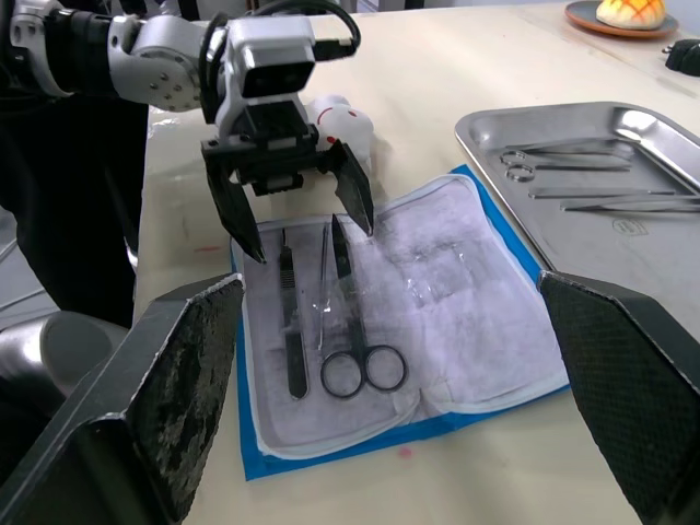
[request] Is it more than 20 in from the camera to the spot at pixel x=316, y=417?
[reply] no
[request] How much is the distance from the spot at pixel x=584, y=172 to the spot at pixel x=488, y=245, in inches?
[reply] 6.2 in
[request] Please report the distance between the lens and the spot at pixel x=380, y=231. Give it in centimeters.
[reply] 29.3 cm
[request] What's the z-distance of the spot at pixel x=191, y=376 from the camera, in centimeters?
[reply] 6.9 cm
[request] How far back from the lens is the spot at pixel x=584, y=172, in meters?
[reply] 0.360 m
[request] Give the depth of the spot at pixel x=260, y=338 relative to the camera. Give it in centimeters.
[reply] 23.3 cm
